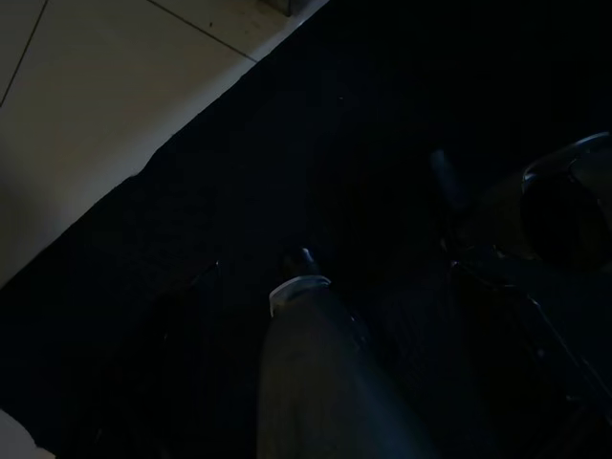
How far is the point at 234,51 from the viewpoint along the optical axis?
2.071 feet

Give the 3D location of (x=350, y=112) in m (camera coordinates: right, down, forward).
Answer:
(0.065, -0.185, 0.625)

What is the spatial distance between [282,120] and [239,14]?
192 millimetres

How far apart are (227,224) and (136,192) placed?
0.521 ft

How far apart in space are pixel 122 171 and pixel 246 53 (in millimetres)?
281

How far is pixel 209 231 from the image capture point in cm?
61.9

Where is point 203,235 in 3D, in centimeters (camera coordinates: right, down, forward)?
(-17.3, 1.5, 62.0)

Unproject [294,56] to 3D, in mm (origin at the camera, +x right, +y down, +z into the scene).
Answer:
(-27, -276, 625)

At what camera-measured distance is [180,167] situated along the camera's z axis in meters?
0.620

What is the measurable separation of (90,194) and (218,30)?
0.343 meters

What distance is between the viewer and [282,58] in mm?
627

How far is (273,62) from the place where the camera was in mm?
625

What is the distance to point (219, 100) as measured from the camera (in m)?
0.625

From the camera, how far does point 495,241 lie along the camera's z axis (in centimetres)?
36.6

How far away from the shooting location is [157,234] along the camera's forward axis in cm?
62.0

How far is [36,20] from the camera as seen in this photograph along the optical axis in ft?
2.093

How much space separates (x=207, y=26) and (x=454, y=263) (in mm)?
657

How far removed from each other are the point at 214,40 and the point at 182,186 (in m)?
0.248
